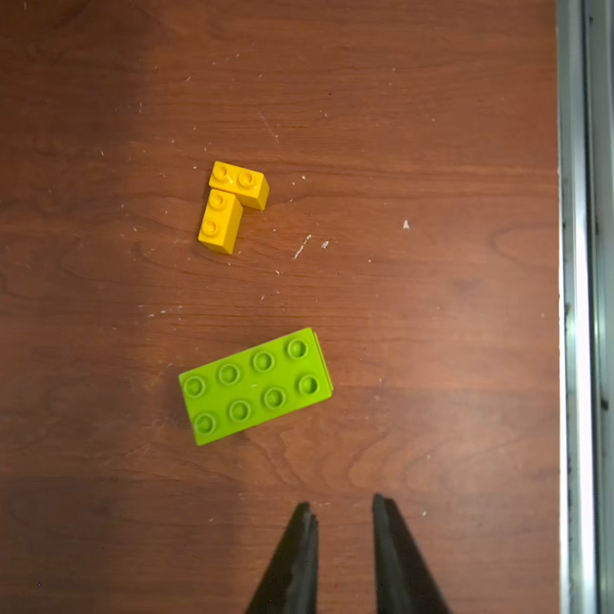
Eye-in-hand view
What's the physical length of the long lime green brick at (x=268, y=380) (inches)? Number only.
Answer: 2.8
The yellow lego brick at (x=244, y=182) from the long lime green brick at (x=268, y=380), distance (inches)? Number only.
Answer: 4.7
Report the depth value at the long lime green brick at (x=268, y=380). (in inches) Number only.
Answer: 6.9
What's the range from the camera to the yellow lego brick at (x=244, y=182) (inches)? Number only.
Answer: 8.5
